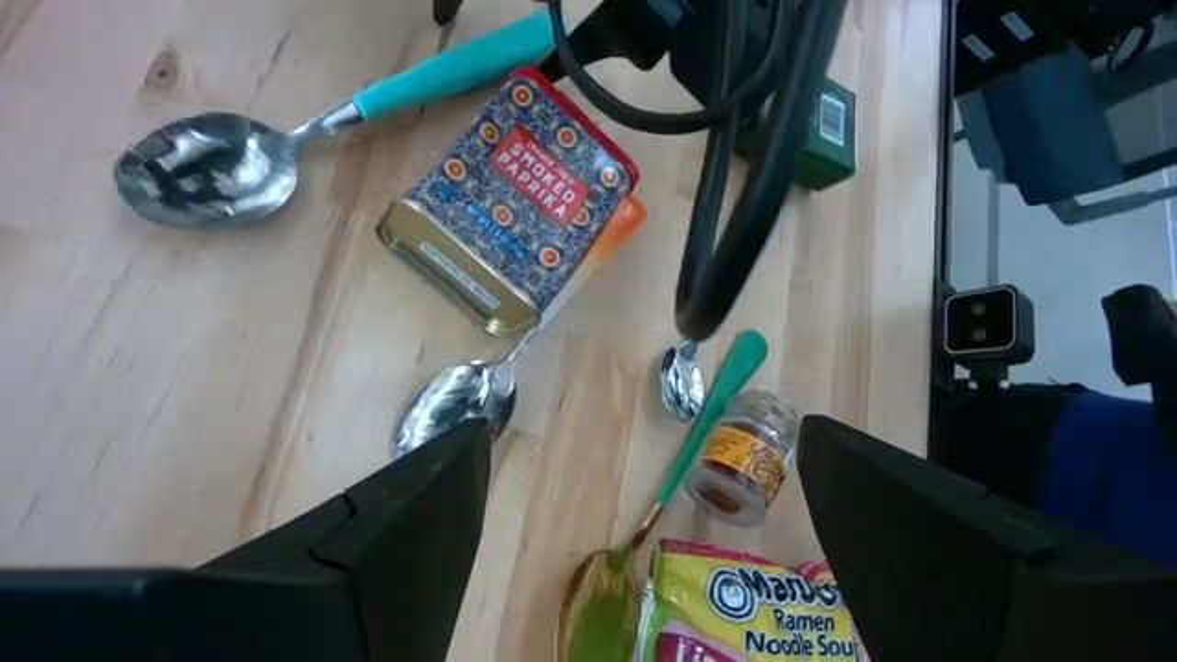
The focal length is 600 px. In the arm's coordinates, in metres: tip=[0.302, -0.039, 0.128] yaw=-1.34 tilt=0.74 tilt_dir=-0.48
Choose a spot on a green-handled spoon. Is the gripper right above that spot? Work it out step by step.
Green-handled spoon: at (598, 613)
Going straight down, the gripper lands at: (435, 446)
Error right in the image ≈ 0.064 m
Error up in the image ≈ -0.065 m
Image right, in the arm's axes = (cos(yaw), sin(yaw)) = (cos(-1.34), sin(-1.34)) = (0.229, -0.973)
Image up, in the arm's axes = (-sin(yaw), cos(yaw)) = (0.973, 0.229)
Move = error right × image right + error up × image up = 0.064 × (0.229, -0.973) + (-0.065) × (0.973, 0.229) = (-0.049, -0.077) m
Goal = tip + move = (0.302, -0.039) + (-0.049, -0.077) = (0.253, -0.116) m
Length of the move = √((-0.049)² + (-0.077)²) = 0.091 m
Lined up (within 0.02 m)? 0.091 ≥ 0.02, so no
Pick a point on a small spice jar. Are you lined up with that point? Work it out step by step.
Small spice jar: at (745, 460)
Going straight down, the gripper lands at: (435, 446)
Error right in the image ≈ 0.127 m
Error up in the image ≈ -0.006 m
Image right, in the arm's axes = (cos(yaw), sin(yaw)) = (cos(-1.34), sin(-1.34)) = (0.229, -0.973)
Image up, in the arm's axes = (-sin(yaw), cos(yaw)) = (0.973, 0.229)
Move = error right × image right + error up × image up = 0.127 × (0.229, -0.973) + (-0.006) × (0.973, 0.229) = (0.023, -0.125) m
Goal = tip + move = (0.302, -0.039) + (0.023, -0.125) = (0.325, -0.164) m
Length of the move = √(0.023² + (-0.125)²) = 0.127 m
Lined up (within 0.02 m)? 0.127 ≥ 0.02, so no
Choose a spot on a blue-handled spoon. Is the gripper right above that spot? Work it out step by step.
Blue-handled spoon: at (206, 175)
Going straight down, the gripper lands at: (435, 446)
Error right in the image ≈ -0.082 m
Error up in the image ≈ 0.086 m
Image right, in the arm's axes = (cos(yaw), sin(yaw)) = (cos(-1.34), sin(-1.34)) = (0.229, -0.973)
Image up, in the arm's axes = (-sin(yaw), cos(yaw)) = (0.973, 0.229)
Move = error right × image right + error up × image up = -0.082 × (0.229, -0.973) + 0.086 × (0.973, 0.229) = (0.065, 0.099) m
Goal = tip + move = (0.302, -0.039) + (0.065, 0.099) = (0.367, 0.060) m
Length of the move = √(0.065² + 0.099²) = 0.118 m
Lined up (within 0.02 m)? 0.118 ≥ 0.02, so no
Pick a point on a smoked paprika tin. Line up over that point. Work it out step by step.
Smoked paprika tin: at (497, 223)
Going straight down, the gripper lands at: (435, 446)
Error right in the image ≈ 0.007 m
Error up in the image ≈ 0.077 m
Image right, in the arm's axes = (cos(yaw), sin(yaw)) = (cos(-1.34), sin(-1.34)) = (0.229, -0.973)
Image up, in the arm's axes = (-sin(yaw), cos(yaw)) = (0.973, 0.229)
Move = error right × image right + error up × image up = 0.007 × (0.229, -0.973) + 0.077 × (0.973, 0.229) = (0.077, 0.011) m
Goal = tip + move = (0.302, -0.039) + (0.077, 0.011) = (0.379, -0.028) m
Length of the move = √(0.077² + 0.011²) = 0.078 m
Lined up already (within 0.02 m)? 0.078 ≥ 0.02, so no
